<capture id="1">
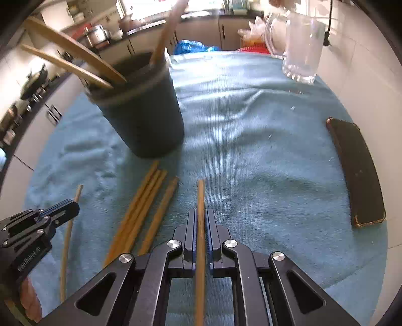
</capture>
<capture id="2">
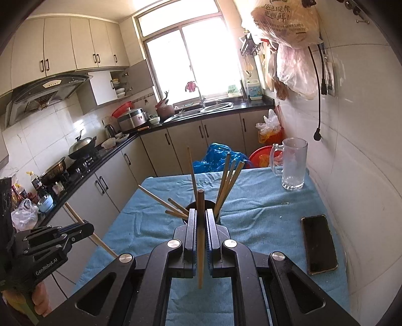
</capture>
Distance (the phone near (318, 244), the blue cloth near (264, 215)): 6.9 in
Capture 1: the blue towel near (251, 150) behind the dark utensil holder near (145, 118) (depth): 1.5 in
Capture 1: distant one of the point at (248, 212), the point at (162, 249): the point at (248, 212)
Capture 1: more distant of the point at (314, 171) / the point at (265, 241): the point at (314, 171)
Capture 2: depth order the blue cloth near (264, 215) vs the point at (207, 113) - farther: the point at (207, 113)
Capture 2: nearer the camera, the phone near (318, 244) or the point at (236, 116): the phone near (318, 244)
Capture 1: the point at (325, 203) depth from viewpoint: 4.7 in
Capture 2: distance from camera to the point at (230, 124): 53.8 in
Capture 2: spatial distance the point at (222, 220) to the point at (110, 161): 45.7 in
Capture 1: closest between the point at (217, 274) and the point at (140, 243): the point at (217, 274)
